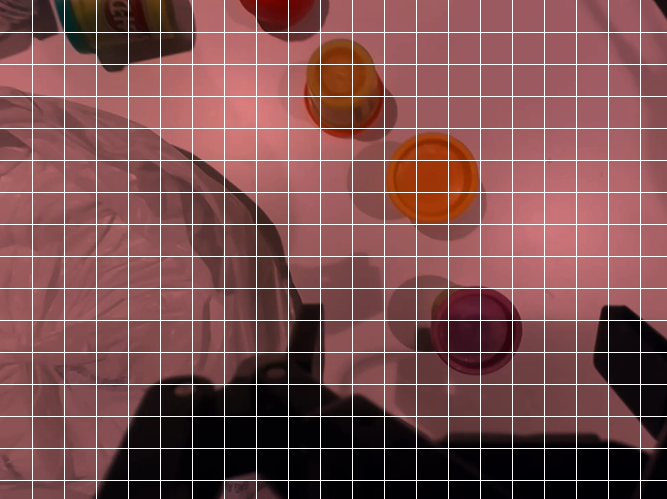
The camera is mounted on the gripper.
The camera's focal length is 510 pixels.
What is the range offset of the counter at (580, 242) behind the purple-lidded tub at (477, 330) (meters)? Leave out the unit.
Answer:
0.051
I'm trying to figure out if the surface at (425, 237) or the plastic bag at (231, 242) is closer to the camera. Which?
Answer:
plastic bag at (231, 242)
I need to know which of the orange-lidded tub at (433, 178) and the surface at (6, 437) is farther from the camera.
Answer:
surface at (6, 437)
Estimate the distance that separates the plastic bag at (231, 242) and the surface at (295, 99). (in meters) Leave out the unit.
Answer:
0.111
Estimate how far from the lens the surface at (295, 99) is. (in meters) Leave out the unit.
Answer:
0.333
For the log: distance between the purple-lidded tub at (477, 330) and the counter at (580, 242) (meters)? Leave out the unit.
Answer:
0.110
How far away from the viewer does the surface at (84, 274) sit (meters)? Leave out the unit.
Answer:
0.343
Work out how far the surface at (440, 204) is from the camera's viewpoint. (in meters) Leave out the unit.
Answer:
0.281
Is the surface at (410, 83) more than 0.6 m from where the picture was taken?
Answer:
Nope.
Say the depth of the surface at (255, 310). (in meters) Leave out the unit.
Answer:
0.304
